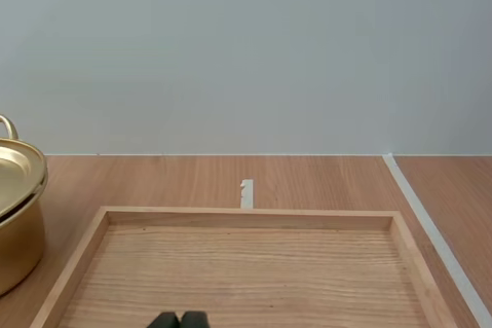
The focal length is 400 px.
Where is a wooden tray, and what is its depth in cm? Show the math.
Location: (325, 306)
Edges: (50, 293), (448, 310)
Apparent span = sqrt((448 - 50)^2 + (310 - 293)^2) = 398 px
True span: about 26.0 cm
Depth = focal length * true span / apparent span = 400 * 26.0 / 398 = 26.1 cm
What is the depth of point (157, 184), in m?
0.43
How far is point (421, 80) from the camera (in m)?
0.42
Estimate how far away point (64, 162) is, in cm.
48.1
